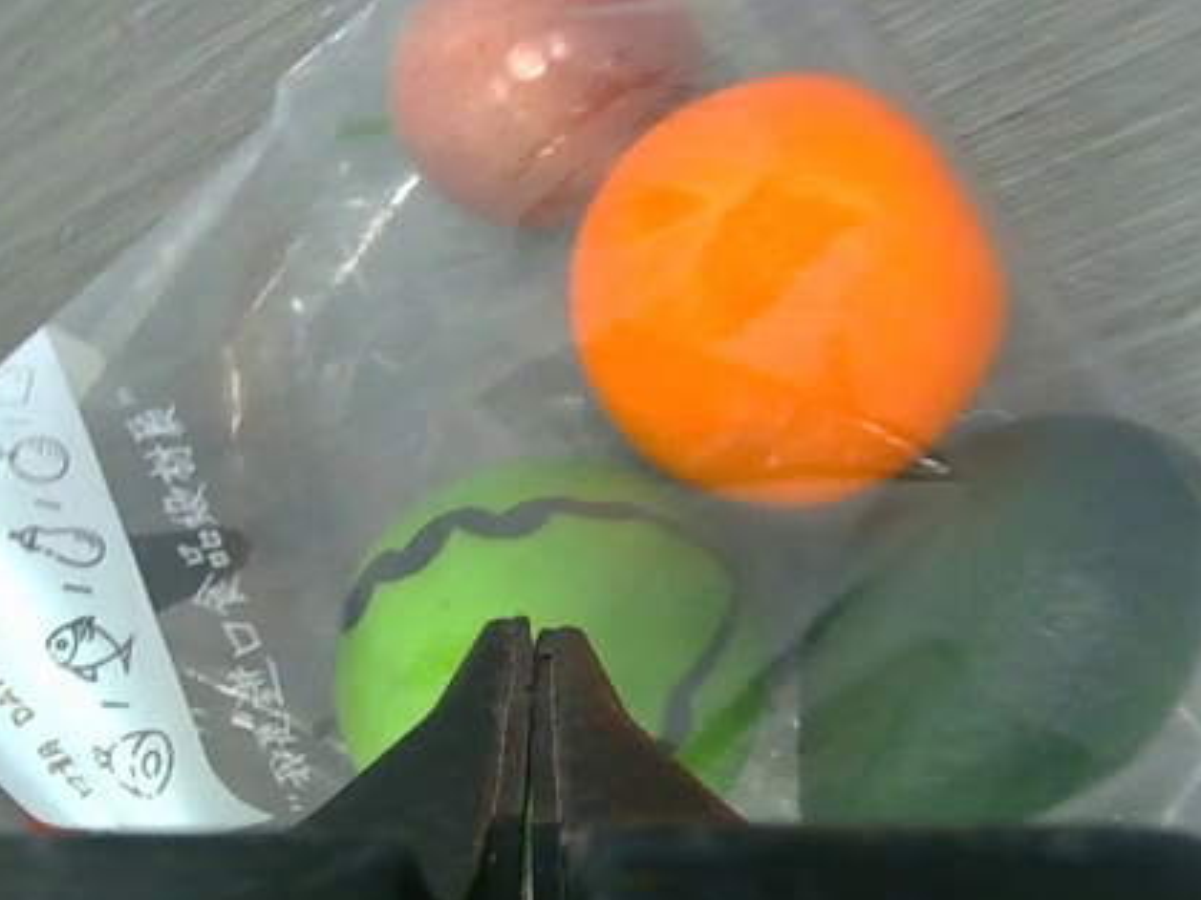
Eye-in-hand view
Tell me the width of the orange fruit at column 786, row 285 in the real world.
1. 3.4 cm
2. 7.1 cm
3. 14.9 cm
2

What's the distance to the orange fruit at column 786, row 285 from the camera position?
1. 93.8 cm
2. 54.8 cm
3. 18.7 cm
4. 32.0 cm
3

